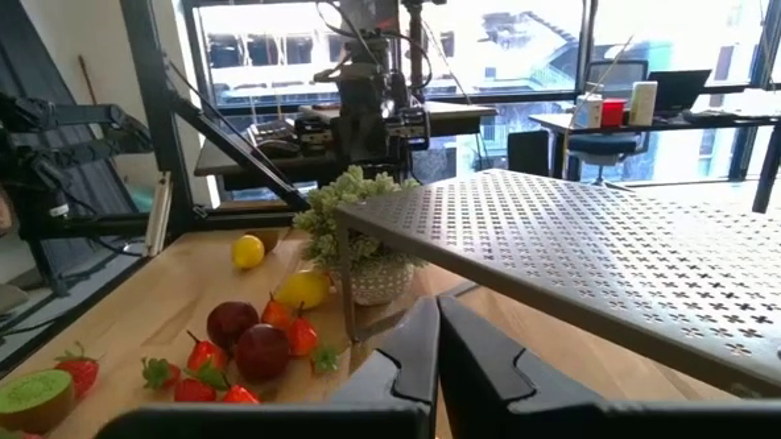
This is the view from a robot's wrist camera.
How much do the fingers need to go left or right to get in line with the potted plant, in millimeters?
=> left 33 mm
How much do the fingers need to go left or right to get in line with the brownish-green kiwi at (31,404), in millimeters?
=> left 280 mm
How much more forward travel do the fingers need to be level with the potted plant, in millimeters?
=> 304 mm
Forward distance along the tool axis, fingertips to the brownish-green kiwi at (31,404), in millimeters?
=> 149 mm
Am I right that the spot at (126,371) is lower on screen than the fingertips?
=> yes
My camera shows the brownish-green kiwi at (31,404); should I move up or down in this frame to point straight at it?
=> down
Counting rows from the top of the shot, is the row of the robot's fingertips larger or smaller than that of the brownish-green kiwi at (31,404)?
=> smaller
